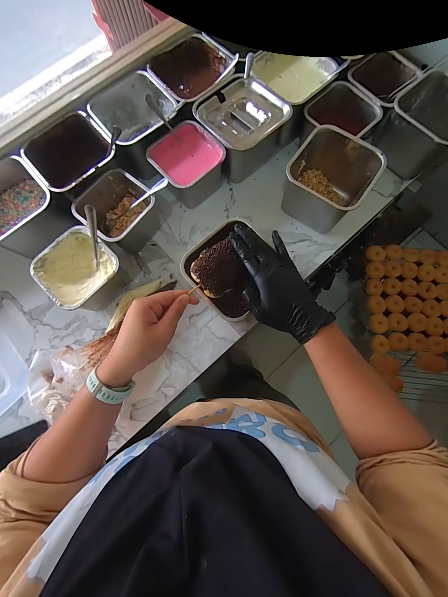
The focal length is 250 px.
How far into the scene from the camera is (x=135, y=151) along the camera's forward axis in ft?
1.626

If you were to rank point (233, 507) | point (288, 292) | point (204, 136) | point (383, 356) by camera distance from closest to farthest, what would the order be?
1. point (233, 507)
2. point (288, 292)
3. point (204, 136)
4. point (383, 356)

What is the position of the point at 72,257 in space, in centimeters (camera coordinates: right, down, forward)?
(-27.2, -7.3, 44.8)

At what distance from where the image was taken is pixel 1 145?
0.444 metres

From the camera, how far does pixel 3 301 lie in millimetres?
502

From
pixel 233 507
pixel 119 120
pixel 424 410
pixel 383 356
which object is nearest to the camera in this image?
pixel 233 507

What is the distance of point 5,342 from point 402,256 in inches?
51.28

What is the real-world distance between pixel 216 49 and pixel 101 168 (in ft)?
1.086

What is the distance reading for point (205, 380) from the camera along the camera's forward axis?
125.4 centimetres

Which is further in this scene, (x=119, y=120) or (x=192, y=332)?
(x=119, y=120)

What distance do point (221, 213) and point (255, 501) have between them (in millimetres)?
480

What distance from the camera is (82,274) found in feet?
1.475

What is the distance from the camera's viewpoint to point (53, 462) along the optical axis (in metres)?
0.267

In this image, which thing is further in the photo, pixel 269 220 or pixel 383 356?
pixel 383 356

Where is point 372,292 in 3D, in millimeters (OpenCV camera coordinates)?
(601, -25, 1013)

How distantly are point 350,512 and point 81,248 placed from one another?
0.499 metres

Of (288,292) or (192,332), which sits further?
(192,332)

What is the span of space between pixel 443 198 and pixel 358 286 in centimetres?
54.3

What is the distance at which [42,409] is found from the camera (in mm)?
422

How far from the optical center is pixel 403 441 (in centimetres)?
26.9

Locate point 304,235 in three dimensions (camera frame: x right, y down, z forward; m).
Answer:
(0.166, -0.130, 0.513)

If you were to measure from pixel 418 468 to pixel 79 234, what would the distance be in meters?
0.562

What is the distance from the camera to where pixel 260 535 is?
0.147 metres
